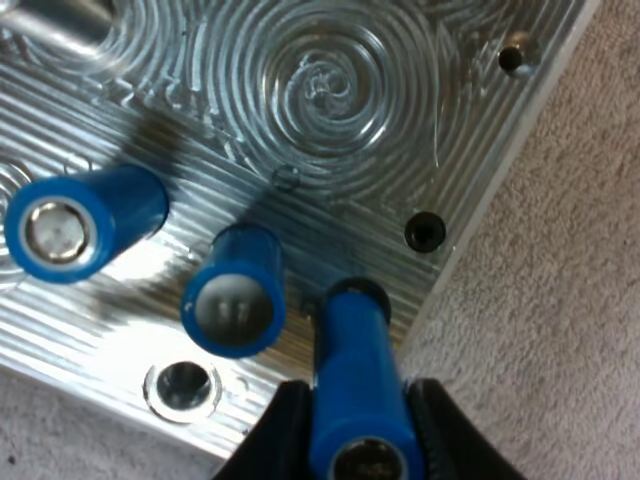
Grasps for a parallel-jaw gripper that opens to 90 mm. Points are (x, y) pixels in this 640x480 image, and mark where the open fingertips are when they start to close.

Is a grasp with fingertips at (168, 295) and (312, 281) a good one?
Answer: Yes

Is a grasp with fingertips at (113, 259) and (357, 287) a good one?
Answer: No

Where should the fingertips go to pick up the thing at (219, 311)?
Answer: [[209, 396], [274, 140]]

